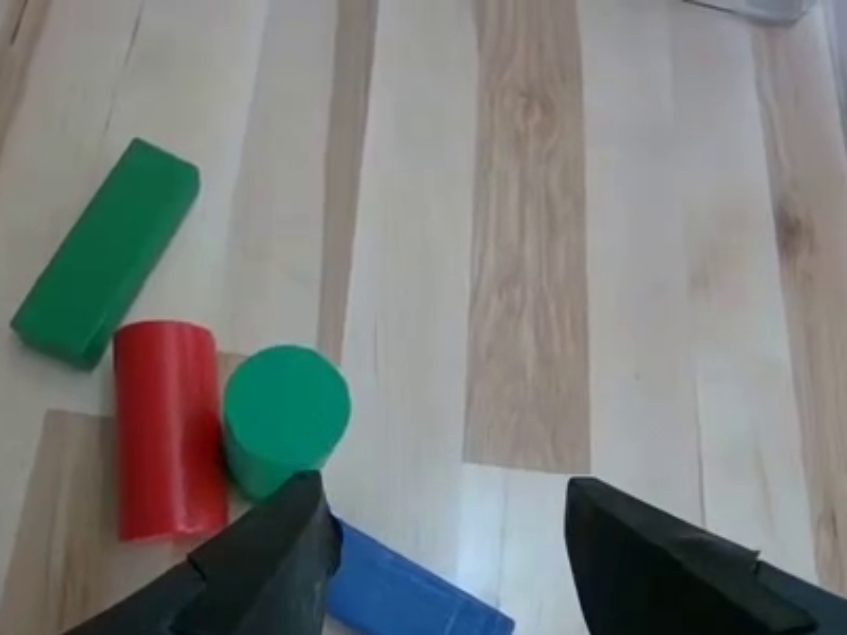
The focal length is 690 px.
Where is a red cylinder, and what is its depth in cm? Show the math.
Position in the image: (168, 403)
Edge pixels: (167, 321), (174, 535)
Size in the image = √((174 − 167)² + (535 − 321)²) = 214 px
Physical size ≈ 5.9 cm
Distance = focal length × physical size / size in the image = 690 × 5.9 / 214 = 19.0 cm
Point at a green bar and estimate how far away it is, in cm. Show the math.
Position in the image: (92, 278)
Edge pixels: (47, 354), (167, 152)
Size in the image = √((167 − 47)² + (354 − 152)²) = 235 px
Physical size ≈ 7.6 cm
Distance = focal length × physical size / size in the image = 690 × 7.6 / 235 = 22.3 cm
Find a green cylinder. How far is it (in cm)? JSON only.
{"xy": [284, 409], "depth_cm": 16.0}
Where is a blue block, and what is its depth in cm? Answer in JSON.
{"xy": [392, 600], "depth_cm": 19.6}
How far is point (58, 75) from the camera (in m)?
0.241
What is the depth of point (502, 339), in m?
0.245
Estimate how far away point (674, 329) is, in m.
0.262
